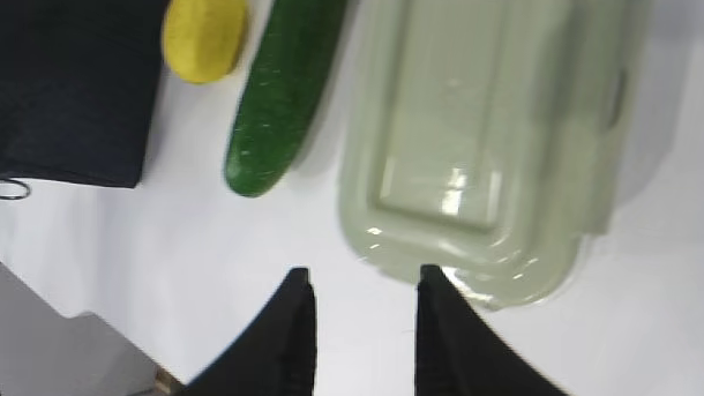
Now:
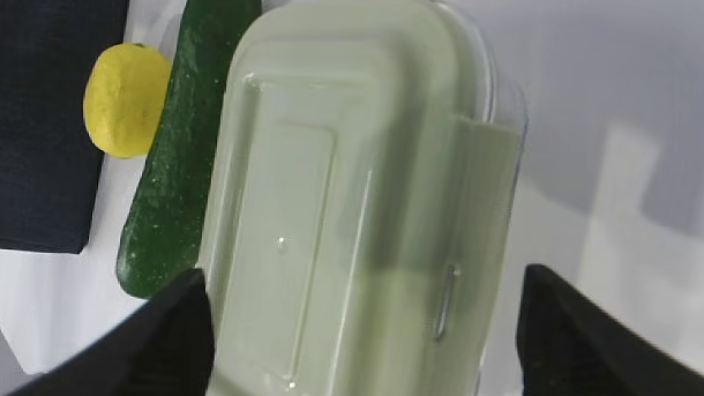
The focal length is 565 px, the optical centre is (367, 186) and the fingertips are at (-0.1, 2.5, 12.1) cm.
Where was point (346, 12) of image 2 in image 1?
out of view
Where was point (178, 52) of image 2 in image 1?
out of view
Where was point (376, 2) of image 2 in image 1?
out of view
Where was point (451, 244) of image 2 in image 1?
[622, 53]
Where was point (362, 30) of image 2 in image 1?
out of view
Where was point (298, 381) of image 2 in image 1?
[480, 185]
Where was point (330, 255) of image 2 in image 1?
[511, 84]
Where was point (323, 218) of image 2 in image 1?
[503, 54]
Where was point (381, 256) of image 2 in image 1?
[565, 69]
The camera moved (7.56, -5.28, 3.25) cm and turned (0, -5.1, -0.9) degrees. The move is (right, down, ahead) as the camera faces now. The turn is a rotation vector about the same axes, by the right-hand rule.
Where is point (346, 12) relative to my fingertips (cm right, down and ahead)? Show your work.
Match in image 1: out of view, so can't triangulate
Estimated depth ≈ 16.2 cm
Right of the camera = (x - centre x) * depth / focal length = (346 - 367) * 16.2 / 565 = -0.6 cm
Down from the camera = (y - centre y) * depth / focal length = (12 - 186) * 16.2 / 565 = -5.0 cm
Offset = (right, down, depth) - fingertips = (-0.6, -5.0, 16.2) - (-0.1, 2.5, 12.1) = (-0.5, -7.5, 4.1) cm
Between the fingers? no
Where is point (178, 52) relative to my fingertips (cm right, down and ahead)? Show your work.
Match in image 1: out of view, so can't triangulate
Estimated depth ≈ 28.1 cm
Right of the camera = (x - centre x) * depth / focal length = (178 - 367) * 28.1 / 565 = -9.4 cm
Down from the camera = (y - centre y) * depth / focal length = (52 - 186) * 28.1 / 565 = -6.7 cm
Offset = (right, down, depth) - fingertips = (-9.4, -6.7, 28.1) - (-0.1, 2.5, 12.1) = (-9.3, -9.2, 16.0) cm
Between the fingers? no
